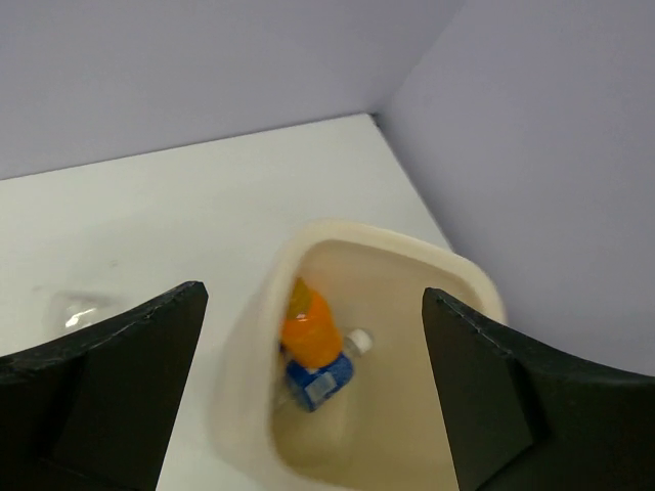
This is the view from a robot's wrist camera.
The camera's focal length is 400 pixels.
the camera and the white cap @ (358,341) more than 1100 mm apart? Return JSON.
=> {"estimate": false}
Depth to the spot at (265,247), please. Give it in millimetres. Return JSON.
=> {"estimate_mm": 587}
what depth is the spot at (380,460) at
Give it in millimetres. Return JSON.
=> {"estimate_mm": 433}
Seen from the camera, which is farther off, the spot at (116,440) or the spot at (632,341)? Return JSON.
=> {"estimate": "spot at (632,341)"}
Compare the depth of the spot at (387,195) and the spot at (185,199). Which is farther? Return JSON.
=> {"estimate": "spot at (387,195)"}
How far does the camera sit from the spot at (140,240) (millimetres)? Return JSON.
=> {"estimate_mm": 517}
